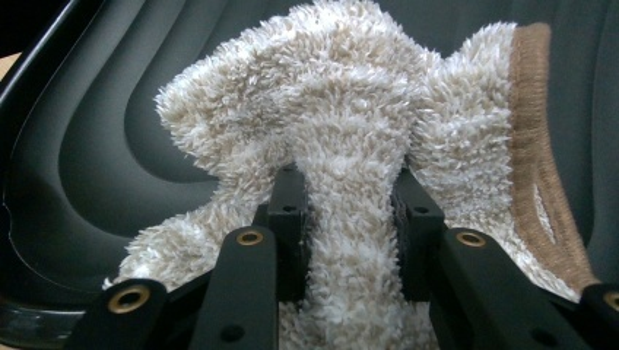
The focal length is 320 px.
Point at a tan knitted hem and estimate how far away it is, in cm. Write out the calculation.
Position in the image: (559, 255)
Edge pixels: (514, 32), (559, 277)
Size in pixels = √((559 - 514)² + (277 - 32)²) = 249 px
Actual size ≈ 8.5 cm
Distance = focal length · actual size / size in pixels = 320 · 8.5 / 249 = 10.9 cm
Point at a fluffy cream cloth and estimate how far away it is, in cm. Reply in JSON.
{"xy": [321, 92], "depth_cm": 10.6}
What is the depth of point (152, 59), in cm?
16.4
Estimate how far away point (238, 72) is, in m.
0.115
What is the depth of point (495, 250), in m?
0.068
